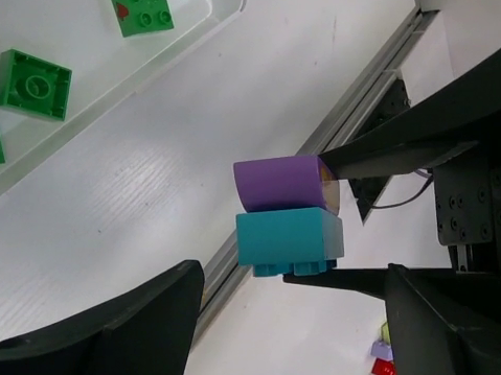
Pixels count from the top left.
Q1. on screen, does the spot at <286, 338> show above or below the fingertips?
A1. In the picture, the spot at <286, 338> is below the fingertips.

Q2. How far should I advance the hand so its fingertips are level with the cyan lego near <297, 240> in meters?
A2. Looks like 0.007 m.

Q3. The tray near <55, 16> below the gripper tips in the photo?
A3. No.

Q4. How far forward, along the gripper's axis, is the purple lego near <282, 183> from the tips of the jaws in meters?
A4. About 0.026 m along the axis.

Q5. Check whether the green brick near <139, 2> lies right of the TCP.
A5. no

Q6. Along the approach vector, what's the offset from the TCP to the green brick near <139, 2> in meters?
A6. 0.211 m more.

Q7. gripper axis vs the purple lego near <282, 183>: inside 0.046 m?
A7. yes

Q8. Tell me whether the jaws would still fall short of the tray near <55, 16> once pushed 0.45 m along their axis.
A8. no

